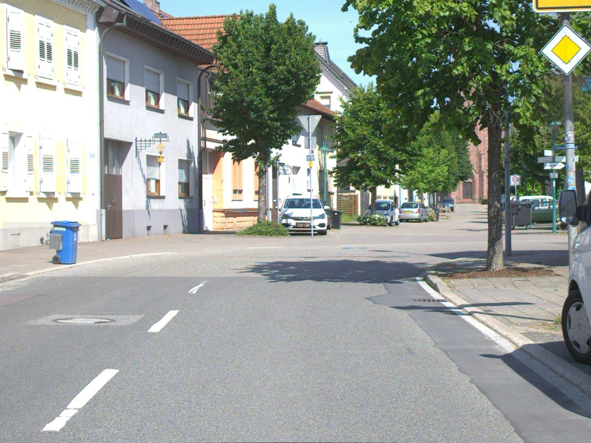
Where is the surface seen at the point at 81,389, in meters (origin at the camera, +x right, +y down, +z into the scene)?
(-1.68, 1.32, 9.96)

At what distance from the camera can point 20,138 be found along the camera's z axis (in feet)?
106

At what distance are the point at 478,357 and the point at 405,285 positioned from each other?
9.42m

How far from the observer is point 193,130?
4763 cm

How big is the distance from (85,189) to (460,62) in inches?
620

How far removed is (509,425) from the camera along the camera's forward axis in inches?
335

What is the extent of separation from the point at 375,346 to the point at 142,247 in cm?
2224

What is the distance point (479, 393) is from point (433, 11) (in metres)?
10.4

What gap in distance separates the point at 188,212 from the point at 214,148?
4.34 metres

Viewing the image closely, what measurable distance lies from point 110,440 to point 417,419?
2.18 meters

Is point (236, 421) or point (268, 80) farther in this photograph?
point (268, 80)

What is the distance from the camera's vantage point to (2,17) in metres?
30.9

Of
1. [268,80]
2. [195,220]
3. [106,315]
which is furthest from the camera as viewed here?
[195,220]

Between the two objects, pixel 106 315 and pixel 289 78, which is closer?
pixel 106 315

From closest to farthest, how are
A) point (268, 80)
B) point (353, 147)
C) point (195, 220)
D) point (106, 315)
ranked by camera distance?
1. point (106, 315)
2. point (268, 80)
3. point (195, 220)
4. point (353, 147)

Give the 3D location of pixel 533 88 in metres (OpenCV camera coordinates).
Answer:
(3.75, -2.09, 19.92)

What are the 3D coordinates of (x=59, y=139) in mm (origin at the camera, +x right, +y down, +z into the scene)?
(-6433, -2215, 34494)

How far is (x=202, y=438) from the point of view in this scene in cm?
803

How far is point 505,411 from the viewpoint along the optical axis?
30.1 feet

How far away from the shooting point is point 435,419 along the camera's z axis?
874 cm

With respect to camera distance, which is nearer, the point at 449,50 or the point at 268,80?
the point at 449,50

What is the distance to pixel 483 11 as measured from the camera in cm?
1911

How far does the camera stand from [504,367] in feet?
37.3
